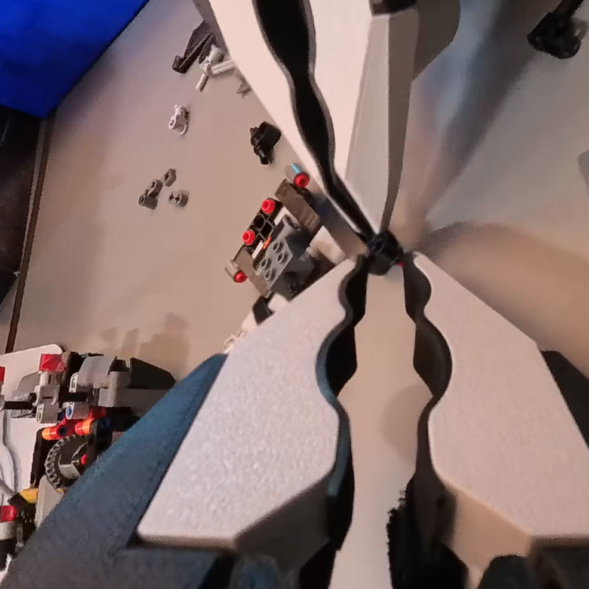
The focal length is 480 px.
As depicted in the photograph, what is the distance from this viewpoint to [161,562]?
6.4 centimetres

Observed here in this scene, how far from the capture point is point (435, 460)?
6.9cm

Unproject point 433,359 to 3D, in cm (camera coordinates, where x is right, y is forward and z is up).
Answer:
(3.0, 9.6, -1.4)

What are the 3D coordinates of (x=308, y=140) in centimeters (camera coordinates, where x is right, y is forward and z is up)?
(0.6, 14.2, 4.4)

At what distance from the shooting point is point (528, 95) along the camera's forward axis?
0.14 m

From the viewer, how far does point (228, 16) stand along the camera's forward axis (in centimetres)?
14.2

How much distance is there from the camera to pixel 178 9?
357mm

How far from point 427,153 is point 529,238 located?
54 mm

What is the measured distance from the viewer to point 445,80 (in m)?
0.17

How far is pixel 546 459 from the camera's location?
6.6 cm

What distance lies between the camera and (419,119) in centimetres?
17.6

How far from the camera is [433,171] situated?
0.545 ft

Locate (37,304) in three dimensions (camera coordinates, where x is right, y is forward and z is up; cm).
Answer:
(-19.7, 43.8, -0.9)
